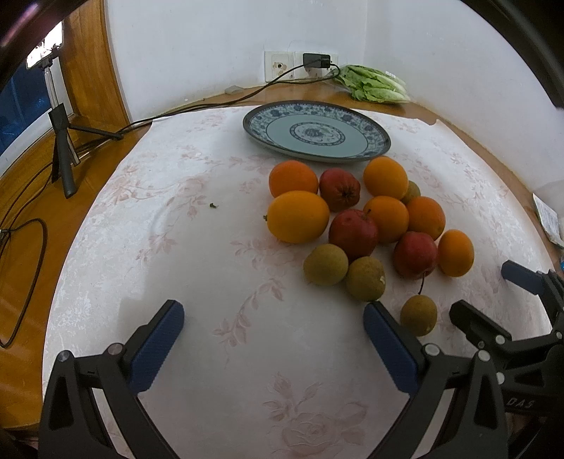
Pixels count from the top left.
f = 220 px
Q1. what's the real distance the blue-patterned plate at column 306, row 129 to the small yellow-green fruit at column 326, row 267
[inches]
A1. 7.9 inches

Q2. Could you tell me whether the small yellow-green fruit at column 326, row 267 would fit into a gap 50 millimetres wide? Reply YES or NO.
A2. YES

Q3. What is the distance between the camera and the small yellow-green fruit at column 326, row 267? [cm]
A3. 10.7 centimetres

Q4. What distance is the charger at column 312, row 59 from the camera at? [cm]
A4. 40.2 centimetres

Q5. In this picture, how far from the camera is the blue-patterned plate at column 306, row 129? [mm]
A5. 239 millimetres

